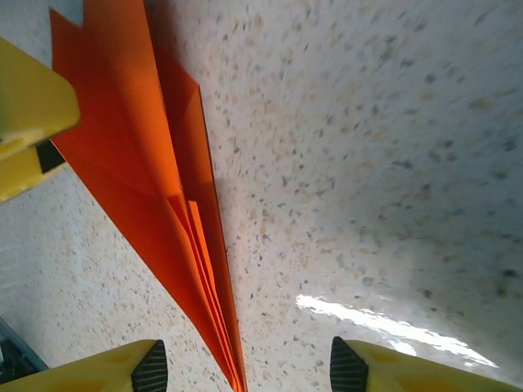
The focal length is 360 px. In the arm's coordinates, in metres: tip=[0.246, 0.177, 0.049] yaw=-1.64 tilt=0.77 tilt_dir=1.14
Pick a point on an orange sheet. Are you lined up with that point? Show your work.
Orange sheet: at (137, 149)
Spot straight below the gripper: (335, 303)
Offset right in the image ~ -0.099 m
Offset up in the image ~ 0.053 m
Image right, in the arm's axes = (cos(yaw), sin(yaw)) = (cos(-1.64), sin(-1.64)) = (-0.069, -0.998)
Image up, in the arm's axes = (-sin(yaw), cos(yaw)) = (0.998, -0.069)
Move = offset right * image right + offset up * image up = -0.099 * (-0.069, -0.998) + 0.053 * (0.998, -0.069) = (0.060, 0.095) m
Target = tip + move = (0.246, 0.177) + (0.060, 0.095) = (0.306, 0.272) m
Distance to move = sqrt(0.060**2 + 0.095**2) = 0.112 m
Lined up (within 0.02 m)? 0.112 >= 0.02, so no
